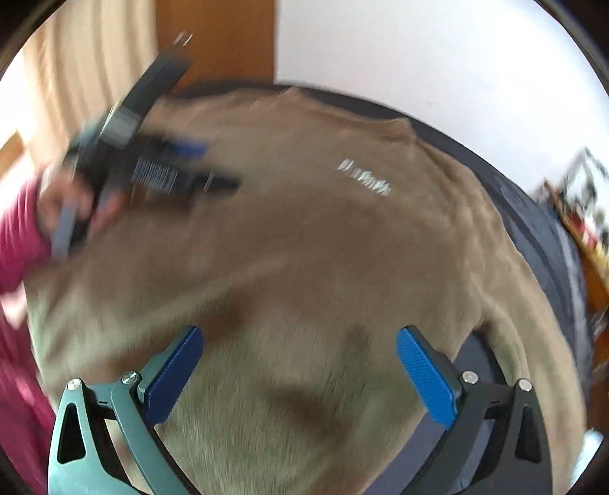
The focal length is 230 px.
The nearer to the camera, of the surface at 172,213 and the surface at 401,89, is the surface at 172,213.
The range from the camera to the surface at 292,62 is 1.292 m.
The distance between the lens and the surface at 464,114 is 0.949 m.
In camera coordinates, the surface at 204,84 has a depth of 0.469 m.
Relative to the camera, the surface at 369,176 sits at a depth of 0.219 m.
